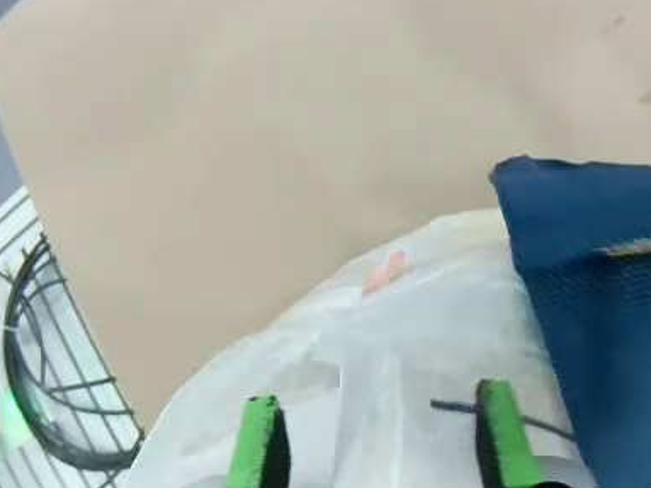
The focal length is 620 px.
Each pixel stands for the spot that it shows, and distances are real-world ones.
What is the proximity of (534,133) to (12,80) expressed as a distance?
424 mm

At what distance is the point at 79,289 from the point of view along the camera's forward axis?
43.6 cm

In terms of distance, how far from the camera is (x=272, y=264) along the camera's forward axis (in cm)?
40.5

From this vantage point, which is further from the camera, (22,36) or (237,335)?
(22,36)

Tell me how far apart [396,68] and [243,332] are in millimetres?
203

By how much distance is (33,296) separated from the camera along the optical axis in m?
0.588

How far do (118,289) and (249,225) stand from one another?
0.361 ft

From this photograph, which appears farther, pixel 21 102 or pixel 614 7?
pixel 21 102

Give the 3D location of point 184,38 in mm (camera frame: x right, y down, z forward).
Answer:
(-107, -155, 439)

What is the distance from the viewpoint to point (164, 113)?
0.435 metres

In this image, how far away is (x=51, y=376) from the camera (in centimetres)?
58.0

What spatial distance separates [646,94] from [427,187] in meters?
0.163

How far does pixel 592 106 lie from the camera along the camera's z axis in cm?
37.0

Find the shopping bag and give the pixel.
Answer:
[398,342]

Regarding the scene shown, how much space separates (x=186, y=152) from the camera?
427 millimetres

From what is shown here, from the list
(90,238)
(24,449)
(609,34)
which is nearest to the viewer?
(609,34)

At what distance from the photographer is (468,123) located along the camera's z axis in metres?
0.386

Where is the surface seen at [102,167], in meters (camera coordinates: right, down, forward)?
(-0.168, -0.059, 0.442)
